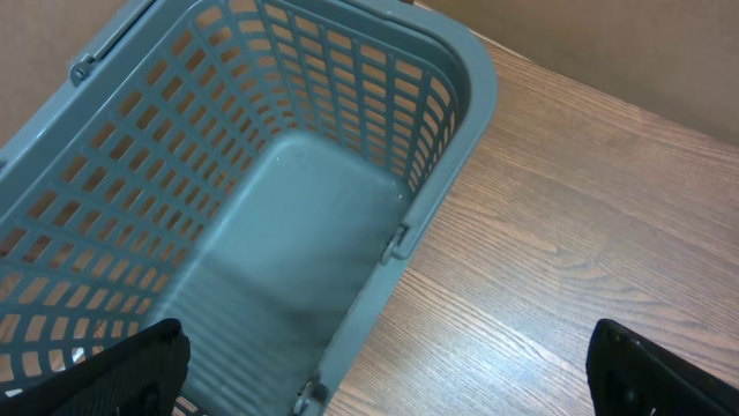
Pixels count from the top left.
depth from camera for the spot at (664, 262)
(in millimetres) roughly 470 millimetres
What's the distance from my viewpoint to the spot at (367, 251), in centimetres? roughly 48.1 centimetres
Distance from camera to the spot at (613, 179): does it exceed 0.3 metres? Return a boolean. true
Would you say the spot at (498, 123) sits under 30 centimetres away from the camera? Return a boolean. false
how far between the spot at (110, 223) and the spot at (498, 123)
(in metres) roughly 0.505 metres
